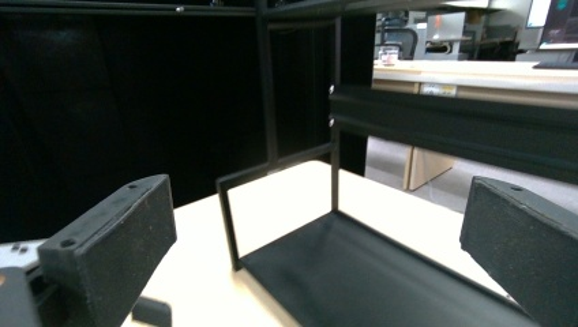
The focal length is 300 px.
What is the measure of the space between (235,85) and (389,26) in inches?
76.31

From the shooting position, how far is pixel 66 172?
118.0cm

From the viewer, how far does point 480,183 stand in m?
0.085

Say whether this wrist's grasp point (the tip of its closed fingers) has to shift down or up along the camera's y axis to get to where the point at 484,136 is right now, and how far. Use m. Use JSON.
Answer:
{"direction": "up", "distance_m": 0.032}

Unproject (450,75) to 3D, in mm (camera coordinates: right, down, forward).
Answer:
(869, -471, 1581)

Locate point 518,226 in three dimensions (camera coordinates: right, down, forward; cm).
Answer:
(5.8, 1.6, 7.4)

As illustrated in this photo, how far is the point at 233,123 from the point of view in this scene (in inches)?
62.91

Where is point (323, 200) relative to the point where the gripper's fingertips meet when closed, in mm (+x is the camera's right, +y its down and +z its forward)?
(58, 65, 451)

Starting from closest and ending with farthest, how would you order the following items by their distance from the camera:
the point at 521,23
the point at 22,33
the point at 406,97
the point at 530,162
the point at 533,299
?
the point at 533,299 < the point at 530,162 < the point at 406,97 < the point at 22,33 < the point at 521,23

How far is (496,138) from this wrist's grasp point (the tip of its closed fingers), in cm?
25.4

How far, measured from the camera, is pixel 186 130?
144.4 centimetres

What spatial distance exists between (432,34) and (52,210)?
4.302 metres

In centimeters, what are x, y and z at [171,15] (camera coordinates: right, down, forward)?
(-48.4, -60.9, 121.4)

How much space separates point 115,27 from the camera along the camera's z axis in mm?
1143

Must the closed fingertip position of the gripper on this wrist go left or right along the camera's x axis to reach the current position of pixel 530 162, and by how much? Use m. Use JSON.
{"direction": "right", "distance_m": 0.206}

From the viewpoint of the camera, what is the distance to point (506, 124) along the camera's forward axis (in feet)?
0.888

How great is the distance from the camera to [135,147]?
52.08 inches

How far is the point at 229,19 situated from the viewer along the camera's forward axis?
1.432m

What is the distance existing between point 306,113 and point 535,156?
4.895ft

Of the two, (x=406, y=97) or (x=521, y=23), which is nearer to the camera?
(x=406, y=97)

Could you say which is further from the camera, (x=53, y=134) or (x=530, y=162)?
(x=53, y=134)

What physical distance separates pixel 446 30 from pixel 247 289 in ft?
14.512

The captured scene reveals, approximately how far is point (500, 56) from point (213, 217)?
4757mm

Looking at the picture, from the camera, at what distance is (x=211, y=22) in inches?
54.30

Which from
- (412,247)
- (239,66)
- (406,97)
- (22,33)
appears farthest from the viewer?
(239,66)

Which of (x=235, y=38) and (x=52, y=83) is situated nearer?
(x=52, y=83)

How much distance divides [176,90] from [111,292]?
1426 mm
